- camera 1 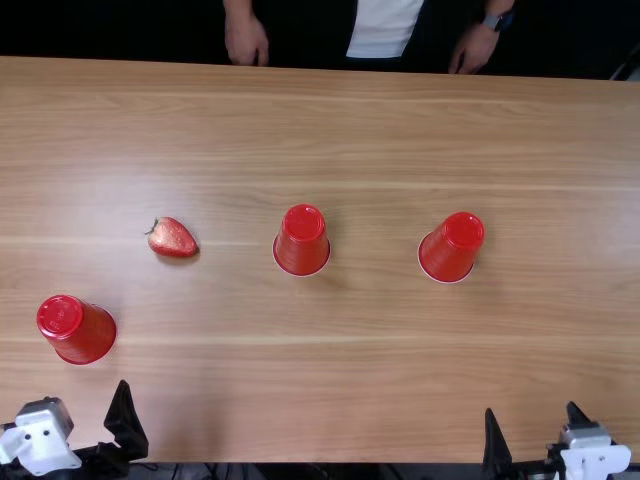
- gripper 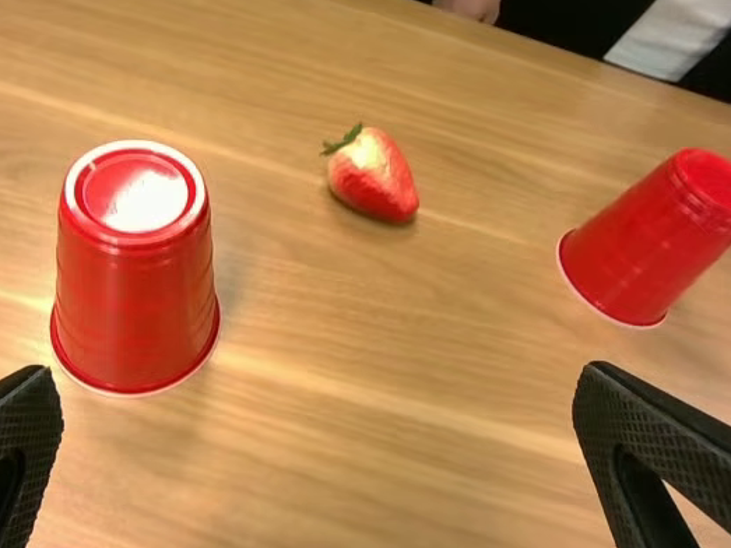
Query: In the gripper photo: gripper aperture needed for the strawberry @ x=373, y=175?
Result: about 5.7 centimeters
